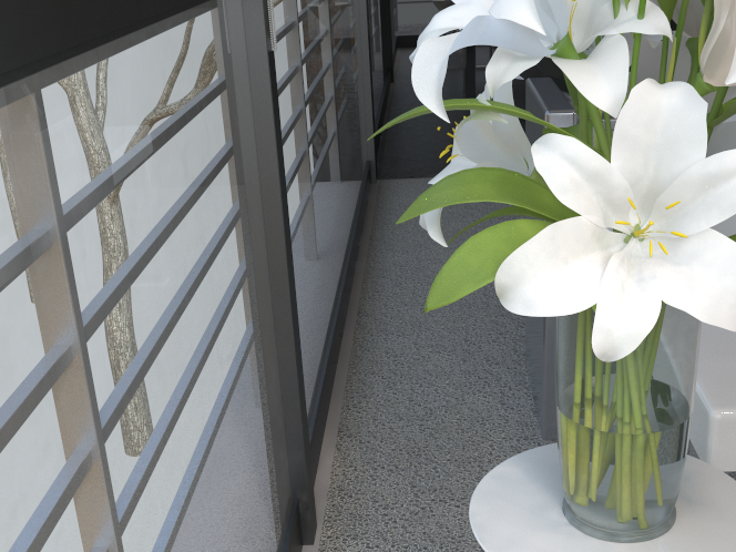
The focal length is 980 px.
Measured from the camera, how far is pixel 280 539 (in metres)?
2.23

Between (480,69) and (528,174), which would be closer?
(528,174)

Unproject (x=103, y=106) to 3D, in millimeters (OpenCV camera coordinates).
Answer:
(-2135, -1364, 8073)

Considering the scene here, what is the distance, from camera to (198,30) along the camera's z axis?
5.04 feet

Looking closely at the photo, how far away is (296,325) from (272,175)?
274 millimetres

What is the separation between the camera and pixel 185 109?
2.68 m

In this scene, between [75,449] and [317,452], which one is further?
[75,449]

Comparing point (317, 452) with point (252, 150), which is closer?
point (317, 452)

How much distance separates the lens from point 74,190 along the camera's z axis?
1.71 meters

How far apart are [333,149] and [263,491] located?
183 centimetres

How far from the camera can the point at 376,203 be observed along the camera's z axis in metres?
3.95

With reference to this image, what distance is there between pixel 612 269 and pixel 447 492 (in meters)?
1.28

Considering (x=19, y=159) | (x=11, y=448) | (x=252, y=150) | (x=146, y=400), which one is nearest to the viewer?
(x=11, y=448)

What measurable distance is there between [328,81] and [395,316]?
4.48 feet

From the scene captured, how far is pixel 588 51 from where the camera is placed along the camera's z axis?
92 cm

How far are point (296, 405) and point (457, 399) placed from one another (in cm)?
70

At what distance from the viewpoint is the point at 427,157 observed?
4259 mm

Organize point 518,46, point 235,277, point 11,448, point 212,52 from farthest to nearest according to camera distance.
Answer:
point 212,52, point 235,277, point 11,448, point 518,46

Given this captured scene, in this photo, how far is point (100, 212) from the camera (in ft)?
28.1

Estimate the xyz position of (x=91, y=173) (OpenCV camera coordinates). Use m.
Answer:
(-2.28, -0.84, 8.22)

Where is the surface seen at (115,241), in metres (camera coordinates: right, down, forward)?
(-2.14, -0.29, 8.45)

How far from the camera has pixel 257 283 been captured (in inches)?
89.9

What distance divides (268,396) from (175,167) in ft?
2.81
